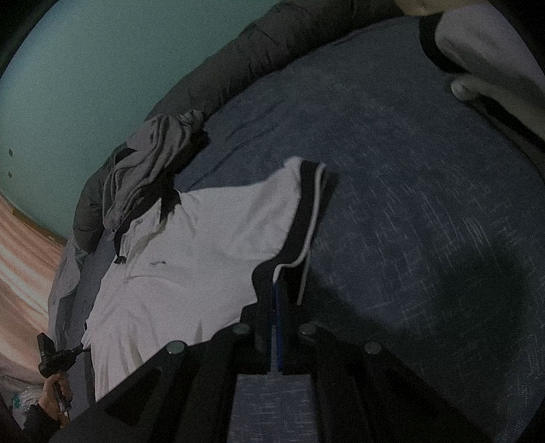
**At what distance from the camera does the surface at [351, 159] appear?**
0.157 m

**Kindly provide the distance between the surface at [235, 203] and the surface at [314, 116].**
0.145 m

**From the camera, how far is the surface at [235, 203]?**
0.212 m

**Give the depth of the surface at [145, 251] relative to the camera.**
0.289 m

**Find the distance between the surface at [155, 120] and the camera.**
0.448 m

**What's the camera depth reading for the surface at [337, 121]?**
0.194 m

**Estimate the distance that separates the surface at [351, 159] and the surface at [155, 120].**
0.544 m

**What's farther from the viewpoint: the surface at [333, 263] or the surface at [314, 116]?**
the surface at [314, 116]

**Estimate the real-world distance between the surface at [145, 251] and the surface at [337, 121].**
0.325 m

